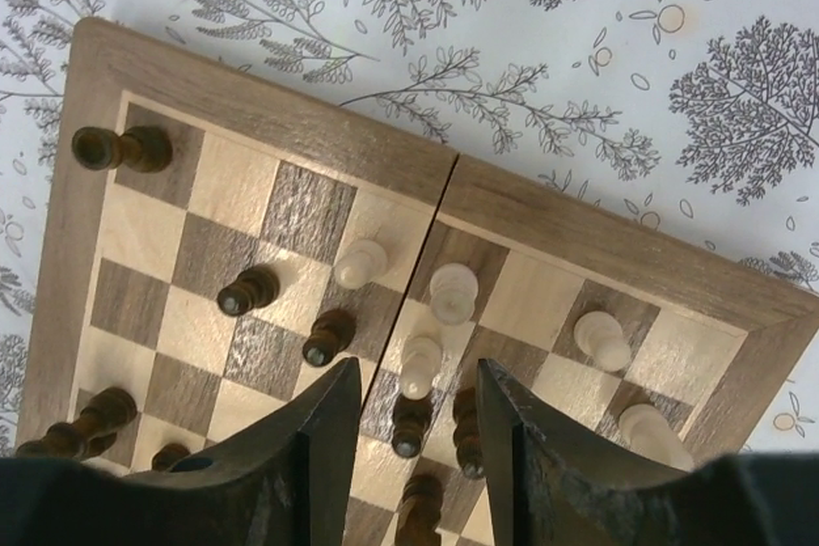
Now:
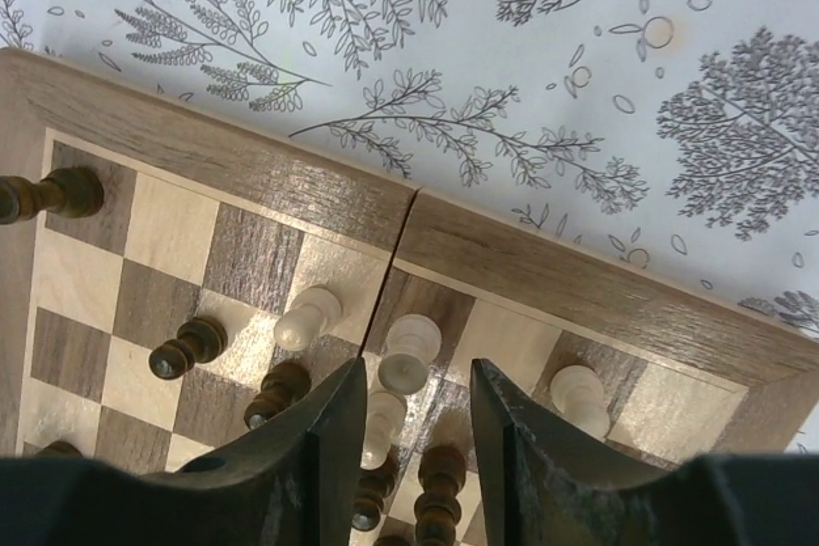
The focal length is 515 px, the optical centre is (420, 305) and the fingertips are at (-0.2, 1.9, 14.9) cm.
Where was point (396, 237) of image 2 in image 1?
[440, 193]
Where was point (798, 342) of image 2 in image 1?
[792, 292]
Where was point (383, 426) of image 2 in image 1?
[424, 363]
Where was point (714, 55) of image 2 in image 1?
[720, 40]
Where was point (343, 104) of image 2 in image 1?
[390, 77]
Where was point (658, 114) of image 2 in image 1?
[670, 91]
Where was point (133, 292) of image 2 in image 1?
[193, 243]
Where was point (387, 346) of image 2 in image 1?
[429, 291]
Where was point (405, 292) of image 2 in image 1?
[446, 244]
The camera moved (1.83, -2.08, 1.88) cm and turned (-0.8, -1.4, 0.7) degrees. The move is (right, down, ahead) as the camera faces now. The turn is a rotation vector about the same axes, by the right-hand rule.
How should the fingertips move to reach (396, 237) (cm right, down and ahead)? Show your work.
In image 1: (440, 193)
Lens distortion: small
Without the rotation = (440, 193) rotated by (0.8, 1.4, -0.7) degrees = (451, 185)
Parallax in x = 451 - 396 = 55 px
Pixels from centre = 451 - 420 = 31 px
Depth = (focal length * move right - pixels from centre * move ahead) / parallax = (515 * 1.83 - 31 * 1.88) / 55 = (942.45 - 58.28) / 55 = 884.17 / 55 = 16.1 cm
Right of the camera = (x - centre x) * depth / focal length = (396 - 420) * 16.1 / 515 = -0.8 cm
Down from the camera = (y - centre y) * depth / focal length = (237 - 305) * 16.1 / 515 = -2.1 cm
From the fingertips = (right, down, depth) - fingertips = (-0.8, -2.1, 16.1) - (-0.2, 1.9, 14.9) = (-0.6, -4.0, 1.2) cm
If I closed now, would that point be between the fingertips? no
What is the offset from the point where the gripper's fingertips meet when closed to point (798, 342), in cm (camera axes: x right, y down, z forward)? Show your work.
In image 1: (792, 292)
Lens distortion: small
Without the rotation = (792, 292) rotated by (0.8, 1.4, -0.7) degrees = (811, 280)
Parallax in y = 280 - 342 = -62 px
Pixels from centre = 280 - 305 = -25 px
Depth = (focal length * move down - pixels from centre * move ahead) / parallax = (515 * (-2.08) - (-25) * 1.88) / (-62) = (-1071.2 - (-47)) / (-62) = -1024.2 / (-62) = 16.5 cm
Right of the camera ≈ 12.3 cm
Down from the camera ≈ 1.2 cm
From the fingertips = (right, down, depth) - fingertips = (12.3, 1.2, 16.5) - (-0.2, 1.9, 14.9) = (12.5, -0.7, 1.6) cm
If I closed now, would that point be between the fingertips? no
